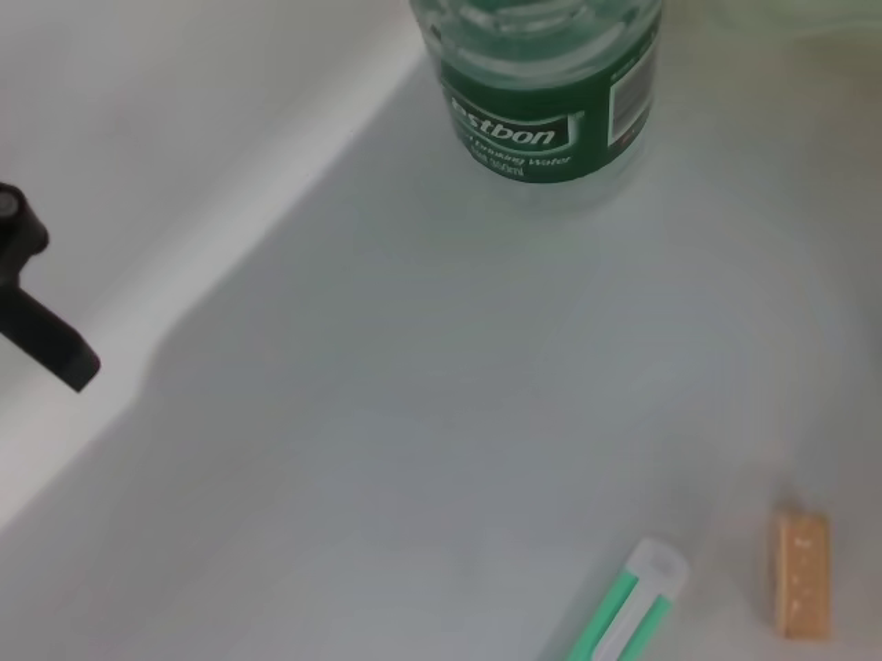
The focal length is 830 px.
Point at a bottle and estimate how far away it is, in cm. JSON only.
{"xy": [546, 79], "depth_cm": 18.9}
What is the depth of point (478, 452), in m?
0.250
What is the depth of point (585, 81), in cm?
19.2
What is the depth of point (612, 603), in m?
0.228
